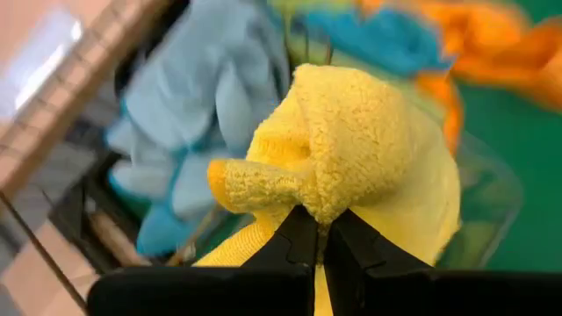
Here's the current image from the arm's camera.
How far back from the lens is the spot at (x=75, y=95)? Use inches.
16.2 inches
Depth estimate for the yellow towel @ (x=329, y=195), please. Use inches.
3.3 inches
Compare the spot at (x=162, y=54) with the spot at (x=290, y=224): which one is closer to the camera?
the spot at (x=290, y=224)
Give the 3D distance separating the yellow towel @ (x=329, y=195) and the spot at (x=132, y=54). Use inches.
18.0 inches
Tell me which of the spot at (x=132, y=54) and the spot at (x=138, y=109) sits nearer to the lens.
the spot at (x=138, y=109)
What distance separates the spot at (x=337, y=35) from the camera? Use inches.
10.6 inches
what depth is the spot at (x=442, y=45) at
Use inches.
11.1 inches
